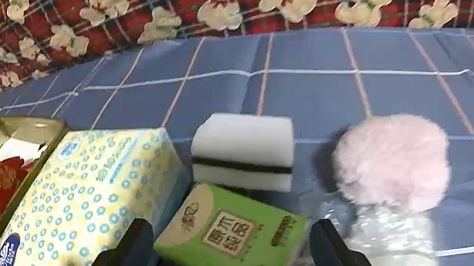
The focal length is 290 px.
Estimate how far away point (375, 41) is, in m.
0.287
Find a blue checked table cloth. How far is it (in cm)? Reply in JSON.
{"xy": [414, 88], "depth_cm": 22.1}
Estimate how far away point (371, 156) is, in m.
0.136
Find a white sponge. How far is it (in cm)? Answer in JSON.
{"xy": [243, 154], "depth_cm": 15.9}
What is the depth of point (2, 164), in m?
0.181
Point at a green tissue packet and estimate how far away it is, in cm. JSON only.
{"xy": [232, 247], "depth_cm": 13.3}
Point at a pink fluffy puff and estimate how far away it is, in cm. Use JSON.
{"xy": [391, 163], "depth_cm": 13.0}
